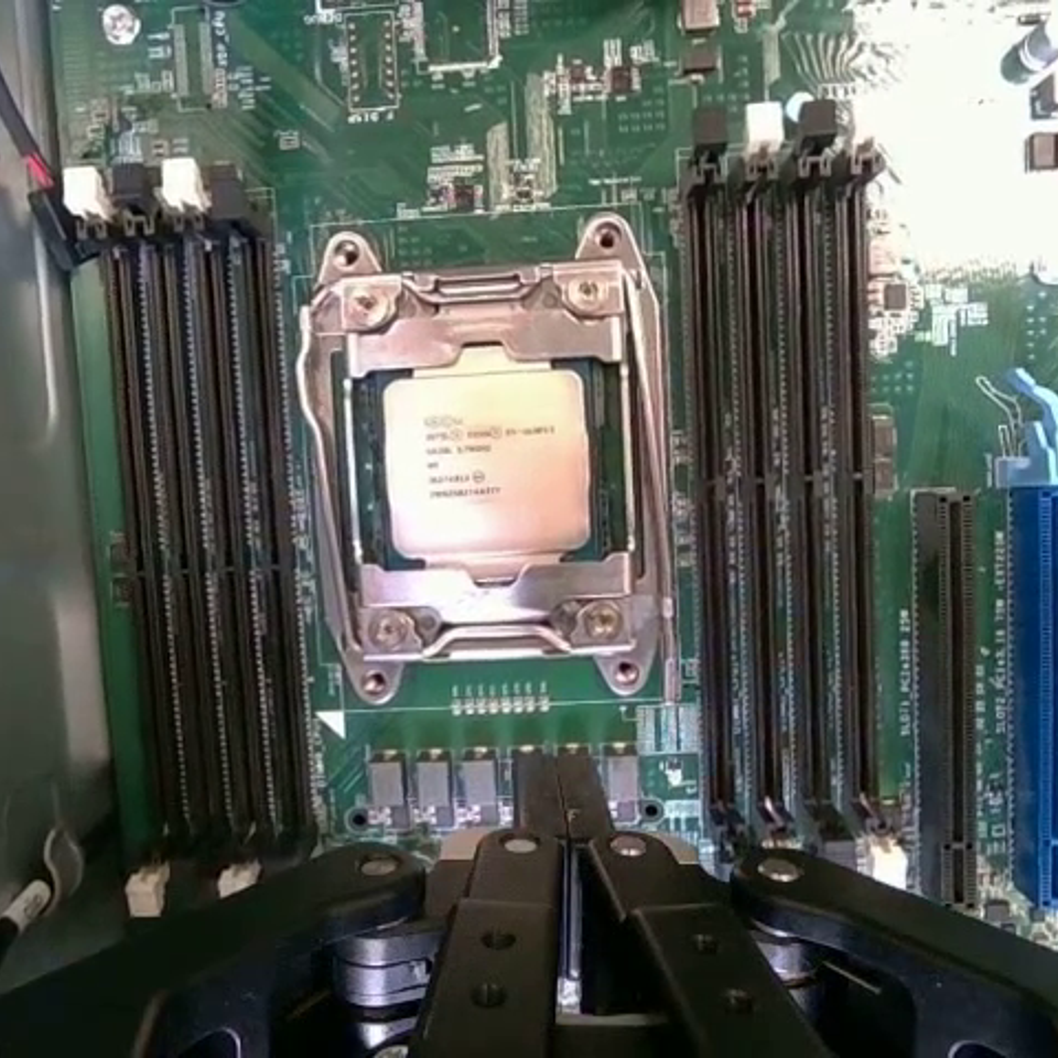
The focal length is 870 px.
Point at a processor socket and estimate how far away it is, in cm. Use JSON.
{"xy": [483, 406], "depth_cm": 18.1}
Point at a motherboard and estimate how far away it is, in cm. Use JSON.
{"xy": [666, 391], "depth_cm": 18.3}
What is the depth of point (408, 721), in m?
0.20
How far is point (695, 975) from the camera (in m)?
0.08
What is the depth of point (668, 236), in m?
0.18
